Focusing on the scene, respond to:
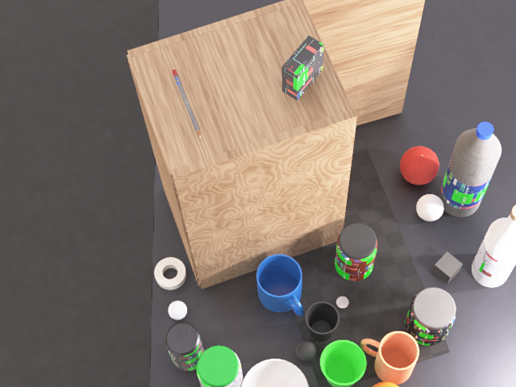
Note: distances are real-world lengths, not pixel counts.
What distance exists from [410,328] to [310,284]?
22.8 cm

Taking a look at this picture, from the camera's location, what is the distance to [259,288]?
195.9cm

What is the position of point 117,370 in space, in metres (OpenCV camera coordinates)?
(-0.391, 0.492, 2.758)

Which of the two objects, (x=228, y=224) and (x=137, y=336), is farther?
(x=137, y=336)

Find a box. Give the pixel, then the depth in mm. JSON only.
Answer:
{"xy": [302, 68], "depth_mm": 1548}

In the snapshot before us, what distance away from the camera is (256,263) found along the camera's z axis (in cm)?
202.6

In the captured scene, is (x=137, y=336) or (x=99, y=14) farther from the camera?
(x=99, y=14)

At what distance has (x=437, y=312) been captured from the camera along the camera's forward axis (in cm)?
189.0

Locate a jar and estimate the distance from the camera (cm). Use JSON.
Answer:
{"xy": [430, 316], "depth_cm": 188.8}

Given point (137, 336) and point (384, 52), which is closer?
point (384, 52)

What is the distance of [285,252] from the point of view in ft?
6.668

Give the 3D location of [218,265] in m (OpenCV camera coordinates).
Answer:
(-0.077, 0.143, 1.963)

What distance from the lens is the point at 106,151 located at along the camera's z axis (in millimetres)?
3046

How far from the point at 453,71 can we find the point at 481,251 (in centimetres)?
49.8

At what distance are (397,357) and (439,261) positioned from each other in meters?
0.214

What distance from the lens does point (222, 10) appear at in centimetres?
233.6

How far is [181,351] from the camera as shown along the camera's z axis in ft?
6.134

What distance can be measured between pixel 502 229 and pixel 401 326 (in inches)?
12.08

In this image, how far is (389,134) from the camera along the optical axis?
7.171 feet
